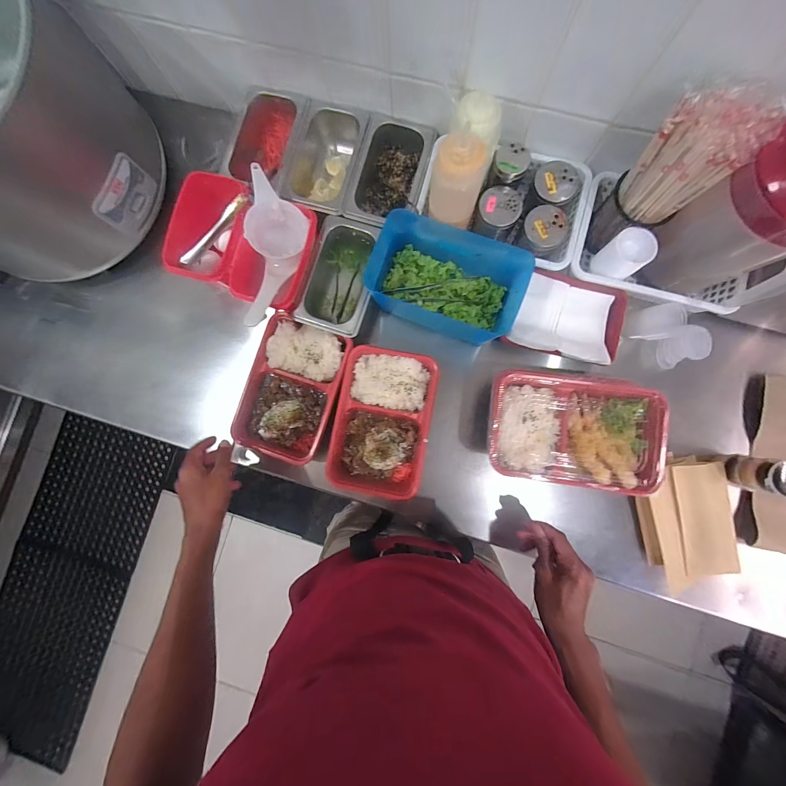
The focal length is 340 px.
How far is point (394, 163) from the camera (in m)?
0.512
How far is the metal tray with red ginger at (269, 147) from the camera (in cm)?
55.6
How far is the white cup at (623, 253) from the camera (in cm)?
49.8
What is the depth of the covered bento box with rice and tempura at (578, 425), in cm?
46.4
